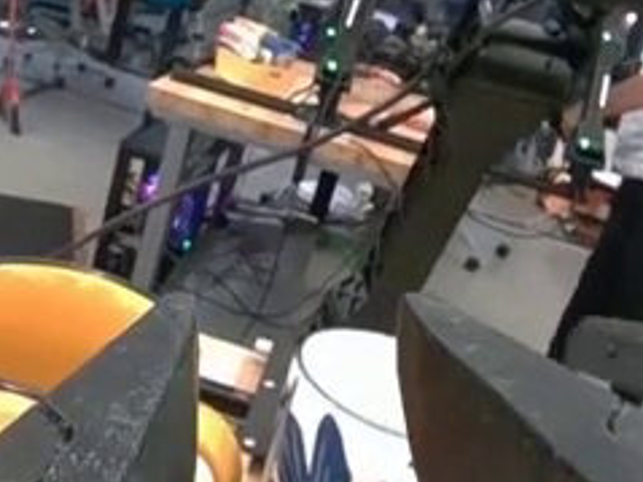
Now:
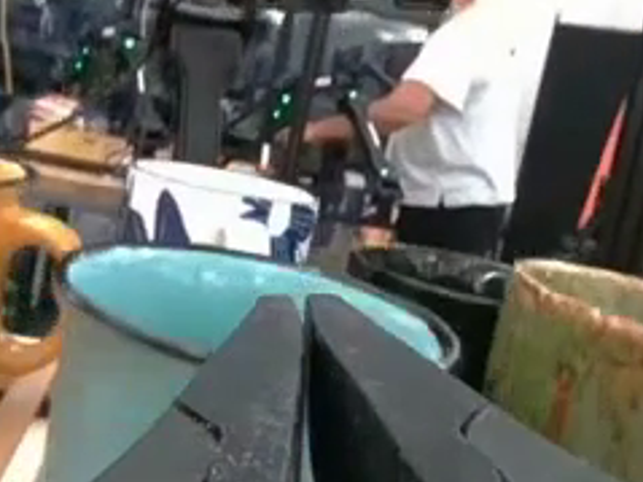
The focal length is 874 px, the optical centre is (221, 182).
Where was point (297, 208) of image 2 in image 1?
hidden
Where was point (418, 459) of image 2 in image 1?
on the gripper
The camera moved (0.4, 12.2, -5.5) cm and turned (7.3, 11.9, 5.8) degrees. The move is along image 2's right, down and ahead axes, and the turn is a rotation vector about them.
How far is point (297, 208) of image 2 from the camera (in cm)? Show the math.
Match in image 1: hidden, so can't triangulate
Estimated depth ~ 37.0 cm
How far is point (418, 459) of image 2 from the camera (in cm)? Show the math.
Match in image 1: it moves with the camera, so can't triangulate
Estimated depth ~ 6.5 cm
